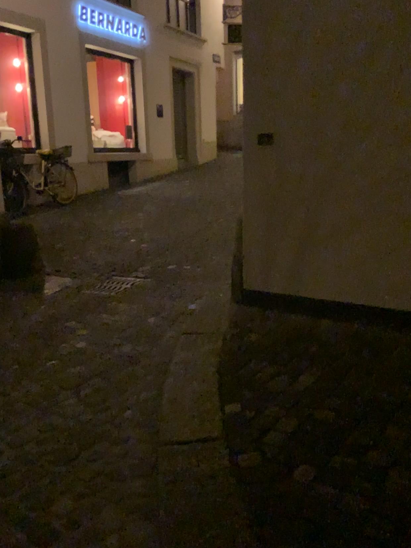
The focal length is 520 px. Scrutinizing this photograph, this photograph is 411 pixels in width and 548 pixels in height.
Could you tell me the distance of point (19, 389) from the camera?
282cm

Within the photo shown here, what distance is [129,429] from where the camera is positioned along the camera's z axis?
2.39 m

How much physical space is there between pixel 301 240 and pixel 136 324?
4.15ft

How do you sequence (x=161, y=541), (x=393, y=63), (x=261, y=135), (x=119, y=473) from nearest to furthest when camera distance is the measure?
(x=161, y=541) < (x=119, y=473) < (x=393, y=63) < (x=261, y=135)

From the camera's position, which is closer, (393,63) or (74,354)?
(393,63)

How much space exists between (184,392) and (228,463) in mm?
640

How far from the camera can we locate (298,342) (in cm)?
307

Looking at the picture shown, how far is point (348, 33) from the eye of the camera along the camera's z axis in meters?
3.05

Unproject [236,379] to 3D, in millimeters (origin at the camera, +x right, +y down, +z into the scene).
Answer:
(156, 534, 2656)

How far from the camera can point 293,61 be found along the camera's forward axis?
10.7 ft

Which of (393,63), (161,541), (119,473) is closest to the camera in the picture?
(161,541)

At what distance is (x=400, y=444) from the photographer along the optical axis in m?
2.03

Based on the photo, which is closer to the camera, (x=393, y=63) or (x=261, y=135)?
(x=393, y=63)

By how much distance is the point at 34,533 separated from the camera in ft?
5.88

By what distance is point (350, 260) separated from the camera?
3.31 meters

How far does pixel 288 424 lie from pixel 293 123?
197 centimetres

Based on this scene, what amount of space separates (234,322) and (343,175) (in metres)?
1.17

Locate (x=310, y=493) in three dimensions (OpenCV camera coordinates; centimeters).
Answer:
(36, 75, 179)

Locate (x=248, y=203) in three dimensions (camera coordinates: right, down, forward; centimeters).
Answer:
(30, -49, 361)

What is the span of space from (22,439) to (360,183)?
235 centimetres

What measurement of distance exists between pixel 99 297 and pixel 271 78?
219 cm

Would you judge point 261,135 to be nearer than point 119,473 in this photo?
No

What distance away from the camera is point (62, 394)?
2.74m
